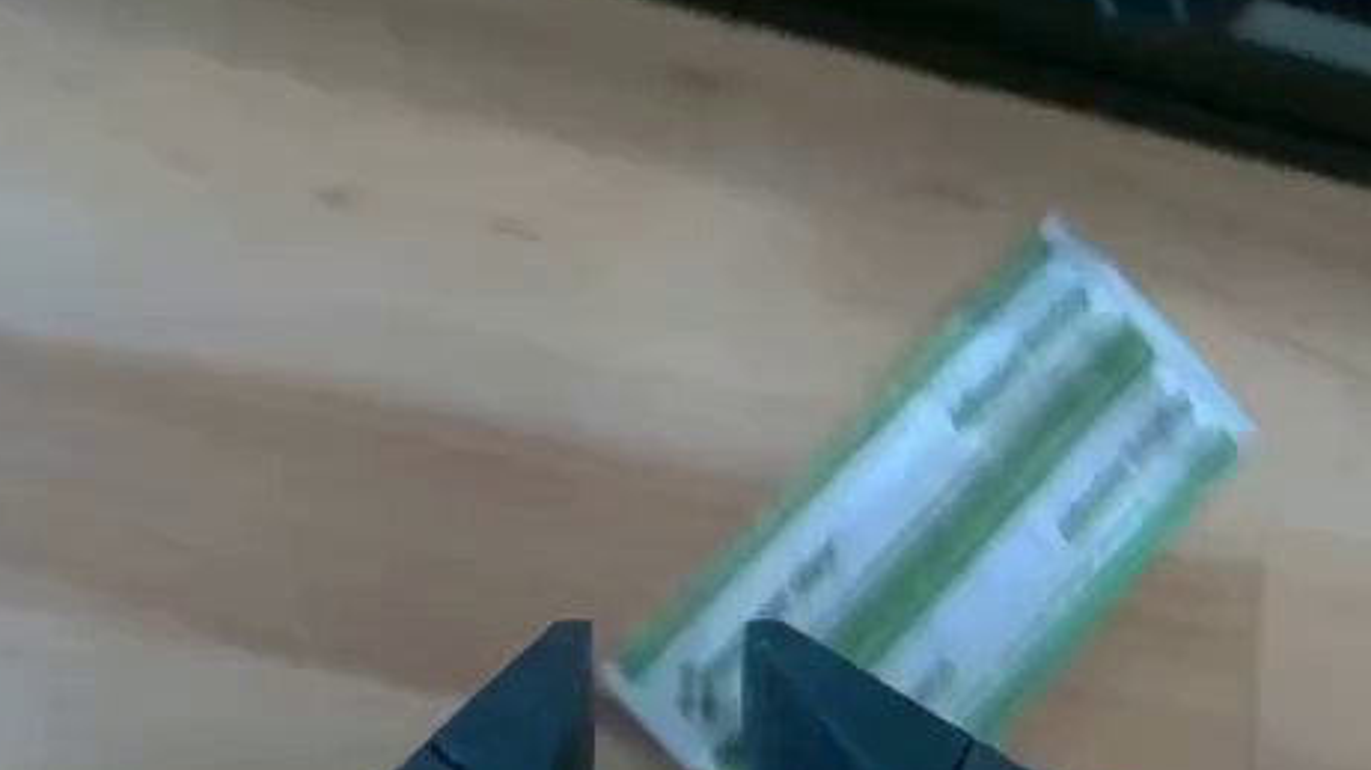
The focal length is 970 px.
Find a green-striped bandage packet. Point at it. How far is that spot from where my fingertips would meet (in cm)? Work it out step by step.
Where the fingertips would meet: at (684, 658), depth ≈ 10.9 cm
Green-striped bandage packet: at (982, 506), depth ≈ 12.7 cm
Ahead = object depth - fingertip depth = 12.7 - 10.9 = 1.8 cm
Right of the fingertips ≈ 4.1 cm
Down from the fingertips ≈ -1.7 cm
Distance = sqrt(ahead^2 + right^2 + down^2) = sqrt(1.8^2 + 4.1^2 + (-1.7)^2) = 4.8 cm
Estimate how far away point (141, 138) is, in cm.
12.4
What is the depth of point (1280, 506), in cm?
13.4
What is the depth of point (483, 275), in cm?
12.6
